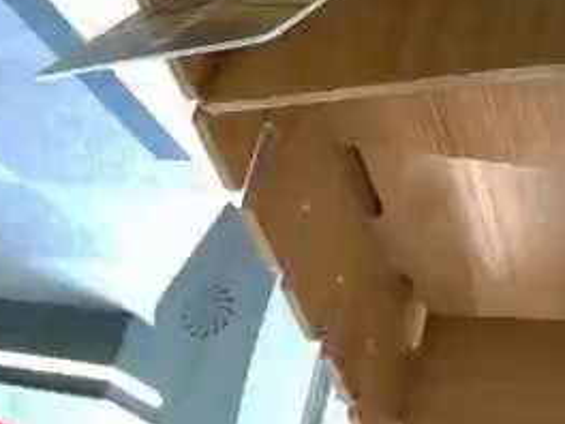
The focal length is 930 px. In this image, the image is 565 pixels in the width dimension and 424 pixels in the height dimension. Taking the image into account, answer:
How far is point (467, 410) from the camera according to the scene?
0.291 metres

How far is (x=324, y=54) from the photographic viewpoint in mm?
201

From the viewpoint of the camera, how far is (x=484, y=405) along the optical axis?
0.947 ft

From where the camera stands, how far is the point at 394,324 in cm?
30.1

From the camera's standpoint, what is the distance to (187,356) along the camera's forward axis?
138.8cm

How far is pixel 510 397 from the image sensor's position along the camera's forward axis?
0.286 metres

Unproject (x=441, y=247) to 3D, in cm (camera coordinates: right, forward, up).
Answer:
(5.1, 28.9, -1.1)

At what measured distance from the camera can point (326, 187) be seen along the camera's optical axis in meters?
0.262

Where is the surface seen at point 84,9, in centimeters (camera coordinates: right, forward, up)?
(-6.8, 33.9, 7.0)

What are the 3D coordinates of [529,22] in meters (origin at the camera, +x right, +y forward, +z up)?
(0.048, 0.180, 0.037)

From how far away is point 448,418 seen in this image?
29.2cm

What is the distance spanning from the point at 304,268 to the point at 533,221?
0.069m

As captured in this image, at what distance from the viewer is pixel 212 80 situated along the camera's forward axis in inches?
8.29
